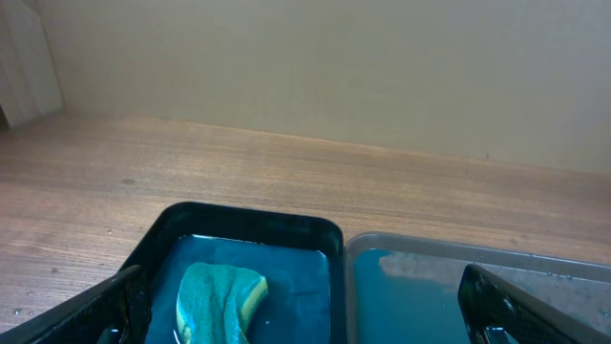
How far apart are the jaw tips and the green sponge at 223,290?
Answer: It's 17.9 centimeters.
